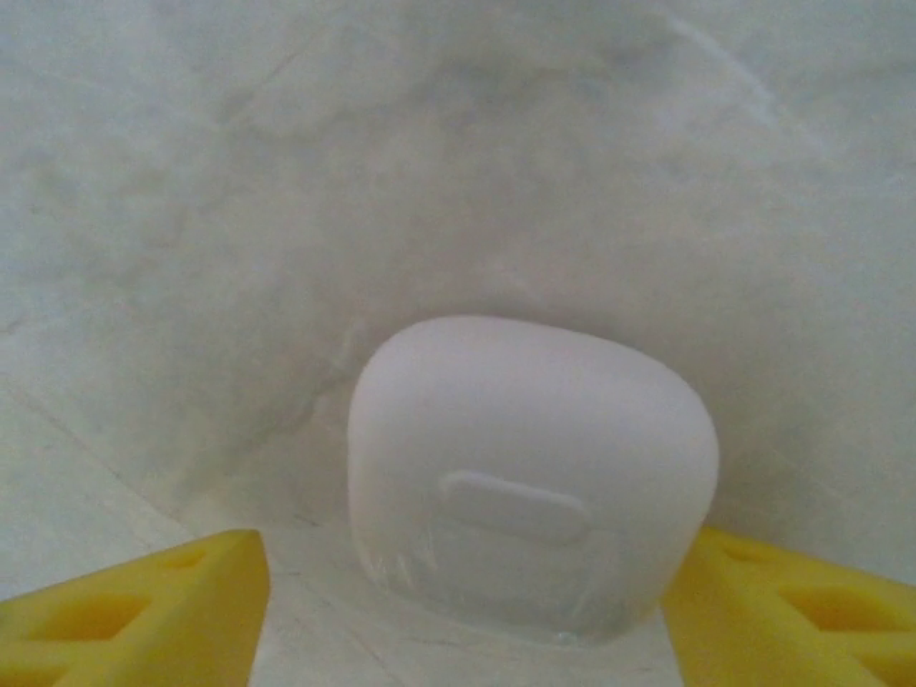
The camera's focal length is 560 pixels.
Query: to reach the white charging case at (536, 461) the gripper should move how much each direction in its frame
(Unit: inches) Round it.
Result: The fingertips need to go 0in to the right, 1in up and 0in back.
